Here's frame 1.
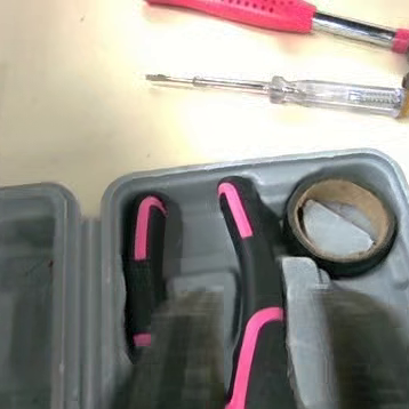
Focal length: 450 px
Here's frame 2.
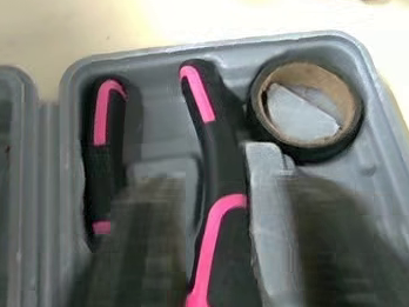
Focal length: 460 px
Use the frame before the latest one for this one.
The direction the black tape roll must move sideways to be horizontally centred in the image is left.
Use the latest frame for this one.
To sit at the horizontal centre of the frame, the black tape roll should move left.
